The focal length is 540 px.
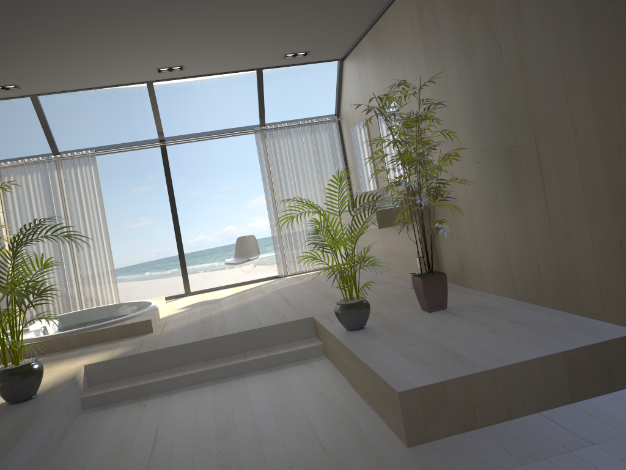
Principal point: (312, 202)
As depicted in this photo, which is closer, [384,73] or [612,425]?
[612,425]

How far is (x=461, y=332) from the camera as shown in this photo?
131 inches

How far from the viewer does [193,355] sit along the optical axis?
435cm

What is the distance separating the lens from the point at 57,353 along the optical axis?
4851 millimetres

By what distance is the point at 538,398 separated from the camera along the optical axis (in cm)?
267

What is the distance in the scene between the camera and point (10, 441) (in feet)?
9.04

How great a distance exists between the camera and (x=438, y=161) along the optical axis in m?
3.89

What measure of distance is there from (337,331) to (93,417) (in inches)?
70.5

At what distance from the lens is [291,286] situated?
21.6 feet

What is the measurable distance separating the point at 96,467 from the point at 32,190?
490 centimetres

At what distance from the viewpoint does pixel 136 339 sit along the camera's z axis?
4855mm

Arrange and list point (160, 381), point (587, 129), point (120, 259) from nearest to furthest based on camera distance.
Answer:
point (587, 129), point (160, 381), point (120, 259)

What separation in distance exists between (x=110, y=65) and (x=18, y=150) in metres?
11.3

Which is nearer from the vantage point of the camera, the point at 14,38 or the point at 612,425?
the point at 612,425

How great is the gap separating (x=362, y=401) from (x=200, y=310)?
10.2 ft

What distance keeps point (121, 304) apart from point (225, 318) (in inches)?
75.2

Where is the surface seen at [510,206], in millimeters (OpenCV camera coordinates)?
(1392, 29, 3820)

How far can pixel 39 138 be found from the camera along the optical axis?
15.6 m

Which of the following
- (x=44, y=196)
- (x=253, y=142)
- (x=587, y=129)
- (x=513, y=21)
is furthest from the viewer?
(x=253, y=142)

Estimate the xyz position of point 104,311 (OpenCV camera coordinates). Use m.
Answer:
(-2.48, 1.29, 6.44)

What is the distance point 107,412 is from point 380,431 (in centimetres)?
210

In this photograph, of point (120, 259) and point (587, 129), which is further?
point (120, 259)

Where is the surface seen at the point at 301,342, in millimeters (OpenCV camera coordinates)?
(-98, 1150, 4455)
